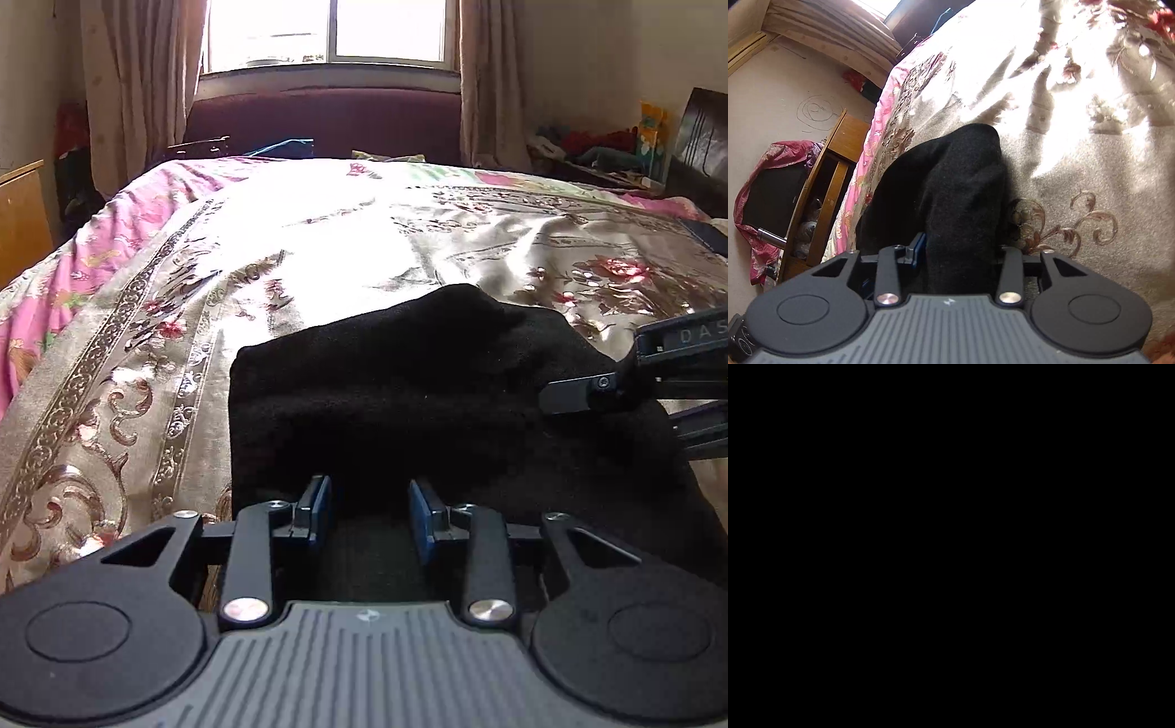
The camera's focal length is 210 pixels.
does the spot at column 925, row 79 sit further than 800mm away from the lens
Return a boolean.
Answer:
False
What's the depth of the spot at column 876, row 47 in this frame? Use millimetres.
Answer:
It's 1558mm away.
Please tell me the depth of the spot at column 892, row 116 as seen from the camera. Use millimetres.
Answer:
559mm, roughly.
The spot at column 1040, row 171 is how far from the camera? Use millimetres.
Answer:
Roughly 143mm.
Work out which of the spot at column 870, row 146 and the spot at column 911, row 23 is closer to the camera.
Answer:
That's the spot at column 870, row 146.
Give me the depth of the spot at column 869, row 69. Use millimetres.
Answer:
Estimated at 1720mm.
